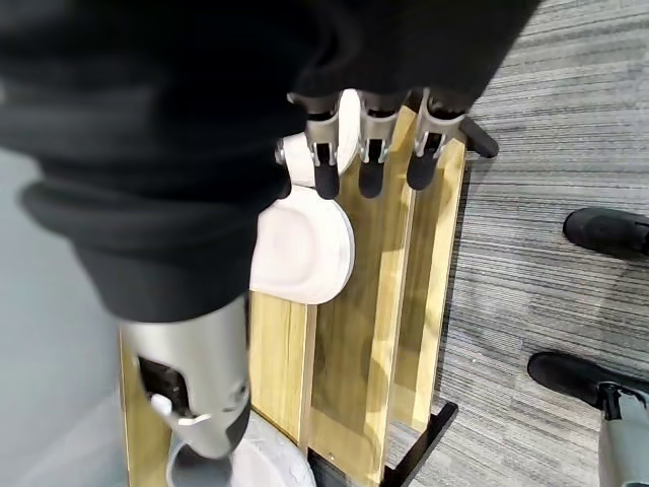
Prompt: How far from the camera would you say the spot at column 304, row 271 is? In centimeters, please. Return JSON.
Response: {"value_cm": 25.9}

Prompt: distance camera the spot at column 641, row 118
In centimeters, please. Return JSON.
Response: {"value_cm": 44.0}

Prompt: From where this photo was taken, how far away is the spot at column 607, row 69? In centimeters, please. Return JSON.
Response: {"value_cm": 45.7}

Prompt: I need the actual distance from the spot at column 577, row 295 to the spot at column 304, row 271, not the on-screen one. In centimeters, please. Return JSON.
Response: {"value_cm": 49.9}

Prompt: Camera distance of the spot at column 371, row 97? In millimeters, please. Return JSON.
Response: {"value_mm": 100}

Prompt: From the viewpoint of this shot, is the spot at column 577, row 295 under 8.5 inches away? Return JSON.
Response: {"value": false}

